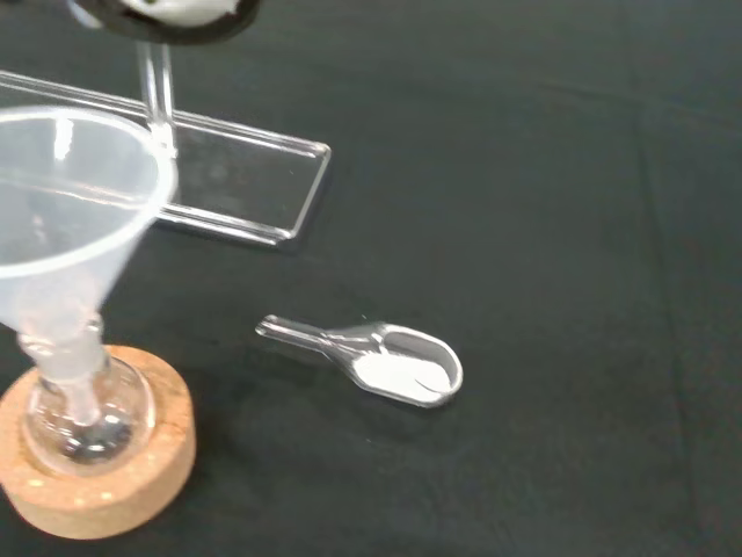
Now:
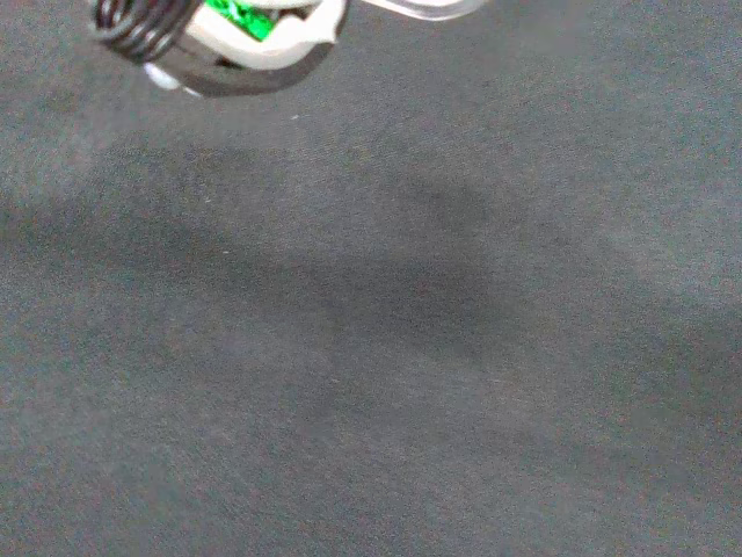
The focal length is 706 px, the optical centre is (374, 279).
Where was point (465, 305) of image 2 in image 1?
[498, 495]
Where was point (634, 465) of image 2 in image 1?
out of view
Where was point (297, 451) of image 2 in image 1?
out of view
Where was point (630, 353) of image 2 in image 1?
[578, 521]
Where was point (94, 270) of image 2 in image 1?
[319, 475]
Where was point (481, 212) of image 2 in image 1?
[502, 444]
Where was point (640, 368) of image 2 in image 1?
[584, 529]
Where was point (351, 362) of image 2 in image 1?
[445, 524]
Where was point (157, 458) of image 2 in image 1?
out of view
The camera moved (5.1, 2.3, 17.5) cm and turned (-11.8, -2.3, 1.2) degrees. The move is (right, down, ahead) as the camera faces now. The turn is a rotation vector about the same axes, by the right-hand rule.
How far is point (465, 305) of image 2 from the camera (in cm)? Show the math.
Match in image 1: (498, 495)
Lens distortion: small
Without the rotation = (498, 495) rotated by (11.8, 2.3, -1.2) degrees = (525, 342)
Shift in x = 525 - 465 = 60 px
Pixels from centre = 525 - 374 = 151 px
Depth = (focal length * move right - pixels from centre * move ahead) / shift = (706 * 5.1 - 151 * 17.5) / 60 = (3600.6 - 2642.5) / 60 = 958.1 / 60 = 16.0 cm
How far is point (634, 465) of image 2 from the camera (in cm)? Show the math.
Match in image 1: out of view, so can't triangulate
Depth by eye ≈ 14.4 cm
